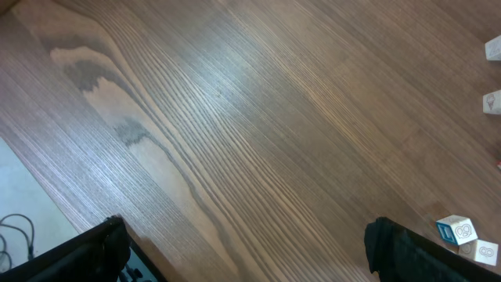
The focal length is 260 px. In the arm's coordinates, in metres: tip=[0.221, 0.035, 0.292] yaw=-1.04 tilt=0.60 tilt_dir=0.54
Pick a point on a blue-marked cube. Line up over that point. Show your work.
Blue-marked cube: pixel (455, 226)
Spot straight below the gripper: (251, 191)
Offset right in the image ≈ 0.291 m
Offset up in the image ≈ -0.046 m
Image right, in the arm's axes = (cos(yaw), sin(yaw)) = (cos(-1.04), sin(-1.04)) = (0.506, -0.862)
Image up, in the arm's axes = (-sin(yaw), cos(yaw)) = (0.862, 0.506)
Move = offset right · image right + offset up · image up = 0.291 · (0.506, -0.862) + (-0.046) · (0.862, 0.506) = (0.108, -0.274) m
New position = tip + move = (0.221, 0.035) + (0.108, -0.274) = (0.329, -0.239) m
Length of the move = √(0.108² + (-0.274)²) = 0.295 m
Lined up before the move (within 0.02 m)? 0.295 ≥ 0.02, so no
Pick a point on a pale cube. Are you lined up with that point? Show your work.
Pale cube: pixel (479, 250)
Spot straight below the gripper: (251, 191)
Offset right in the image ≈ 0.322 m
Offset up in the image ≈ -0.077 m
Image right, in the arm's axes = (cos(yaw), sin(yaw)) = (cos(-1.04), sin(-1.04)) = (0.506, -0.862)
Image up, in the arm's axes = (-sin(yaw), cos(yaw)) = (0.862, 0.506)
Move = offset right · image right + offset up · image up = 0.322 · (0.506, -0.862) + (-0.077) · (0.862, 0.506) = (0.097, -0.317) m
New position = tip + move = (0.221, 0.035) + (0.097, -0.317) = (0.318, -0.282) m
Length of the move = √(0.097² + (-0.317)²) = 0.332 m
Lined up (within 0.02 m)? 0.332 ≥ 0.02, so no
